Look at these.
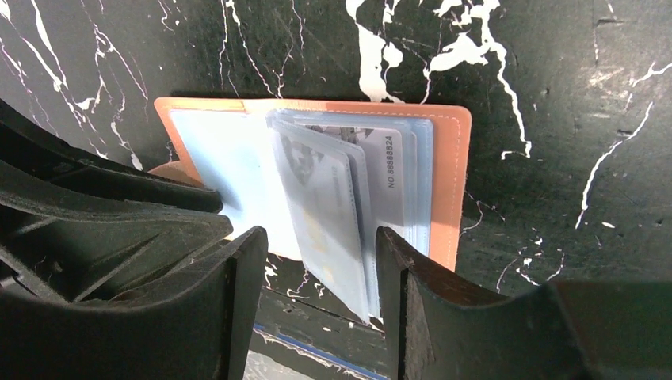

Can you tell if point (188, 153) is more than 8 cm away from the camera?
yes
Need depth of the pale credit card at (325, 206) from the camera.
16.2 cm
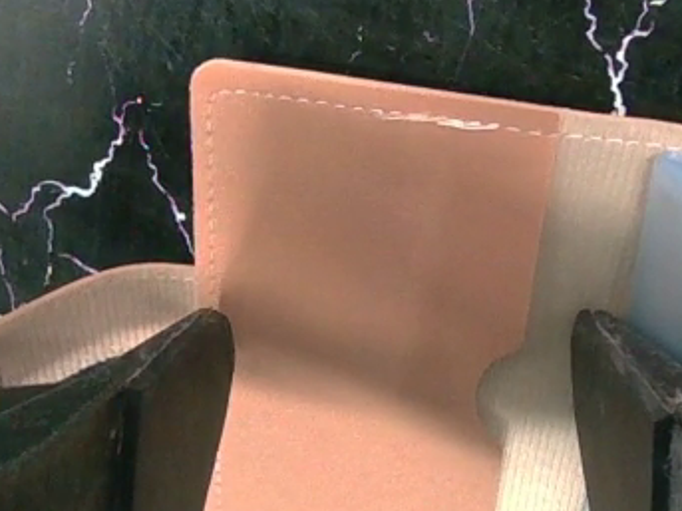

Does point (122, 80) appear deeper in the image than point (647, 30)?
yes
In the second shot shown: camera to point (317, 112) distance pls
13.7 cm
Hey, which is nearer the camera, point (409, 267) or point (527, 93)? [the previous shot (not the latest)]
point (409, 267)
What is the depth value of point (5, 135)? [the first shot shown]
14.0 cm
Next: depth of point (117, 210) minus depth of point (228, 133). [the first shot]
-2.5 cm
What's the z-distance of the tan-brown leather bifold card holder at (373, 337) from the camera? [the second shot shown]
15.3 cm
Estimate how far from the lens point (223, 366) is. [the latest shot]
14.9 cm
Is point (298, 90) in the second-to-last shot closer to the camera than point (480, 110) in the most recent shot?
no
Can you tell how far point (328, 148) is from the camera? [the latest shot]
13.9 cm
